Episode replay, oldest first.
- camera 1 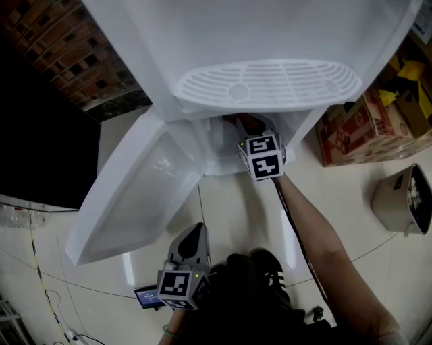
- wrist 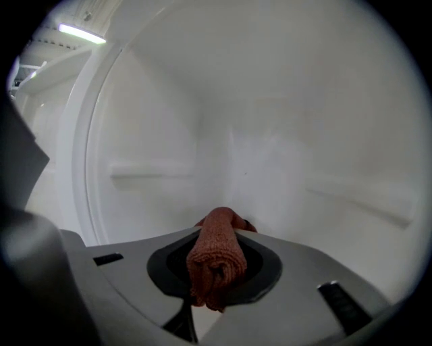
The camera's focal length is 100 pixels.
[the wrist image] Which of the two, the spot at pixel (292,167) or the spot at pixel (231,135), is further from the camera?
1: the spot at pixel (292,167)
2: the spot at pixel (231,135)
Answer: 2
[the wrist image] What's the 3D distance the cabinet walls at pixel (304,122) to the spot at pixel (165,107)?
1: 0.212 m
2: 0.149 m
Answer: 1
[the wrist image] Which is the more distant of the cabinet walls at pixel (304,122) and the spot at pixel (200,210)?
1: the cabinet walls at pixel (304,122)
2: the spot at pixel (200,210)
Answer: 2
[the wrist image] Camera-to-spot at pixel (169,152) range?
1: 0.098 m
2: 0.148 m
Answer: 2
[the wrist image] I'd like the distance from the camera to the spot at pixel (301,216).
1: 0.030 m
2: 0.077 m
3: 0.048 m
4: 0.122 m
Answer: 4
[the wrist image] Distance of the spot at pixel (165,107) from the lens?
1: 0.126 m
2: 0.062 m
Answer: 1
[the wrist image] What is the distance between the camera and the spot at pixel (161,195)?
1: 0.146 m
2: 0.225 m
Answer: 1
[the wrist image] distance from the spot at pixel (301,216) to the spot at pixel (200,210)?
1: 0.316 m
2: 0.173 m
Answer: 2
